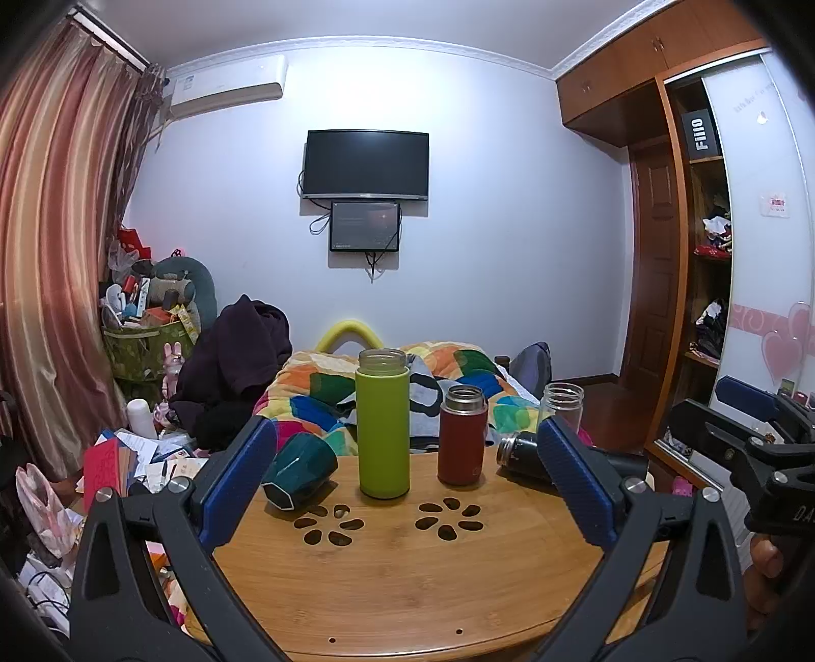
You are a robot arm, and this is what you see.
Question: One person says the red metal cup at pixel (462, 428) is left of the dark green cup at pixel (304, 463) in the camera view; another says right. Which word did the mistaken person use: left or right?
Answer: left

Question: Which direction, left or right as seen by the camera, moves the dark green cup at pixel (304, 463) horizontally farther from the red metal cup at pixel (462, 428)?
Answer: left

